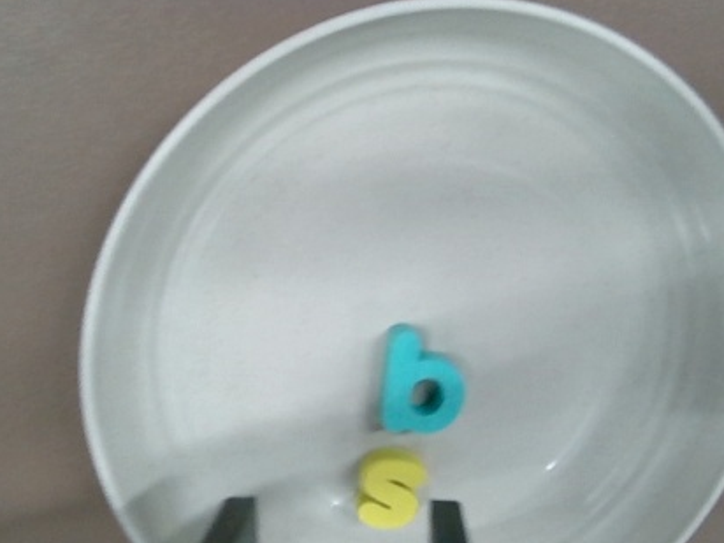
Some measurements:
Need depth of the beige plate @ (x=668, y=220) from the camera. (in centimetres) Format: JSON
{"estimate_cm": 20.1}

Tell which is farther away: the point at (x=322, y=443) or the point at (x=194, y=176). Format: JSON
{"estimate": "point at (x=322, y=443)"}

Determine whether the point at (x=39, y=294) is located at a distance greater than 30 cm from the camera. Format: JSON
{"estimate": false}

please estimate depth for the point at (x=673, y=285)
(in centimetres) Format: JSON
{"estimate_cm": 20.8}

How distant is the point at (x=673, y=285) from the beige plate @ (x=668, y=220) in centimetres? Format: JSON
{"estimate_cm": 2.1}

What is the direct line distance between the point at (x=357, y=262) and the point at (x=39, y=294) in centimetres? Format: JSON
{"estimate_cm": 8.8}

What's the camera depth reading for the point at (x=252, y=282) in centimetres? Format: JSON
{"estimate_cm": 19.4}

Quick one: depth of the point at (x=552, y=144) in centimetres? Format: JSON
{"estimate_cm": 19.6}

